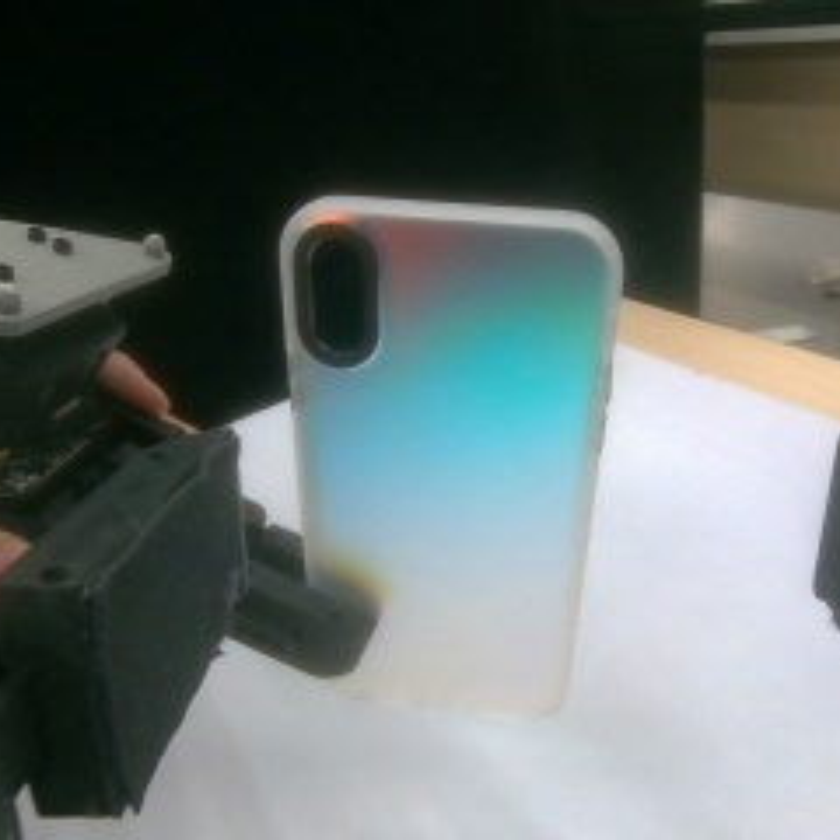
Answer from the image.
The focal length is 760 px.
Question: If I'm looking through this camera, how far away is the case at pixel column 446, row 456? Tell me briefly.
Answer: Estimated at 0.182 meters.

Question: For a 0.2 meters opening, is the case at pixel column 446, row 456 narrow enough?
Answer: yes

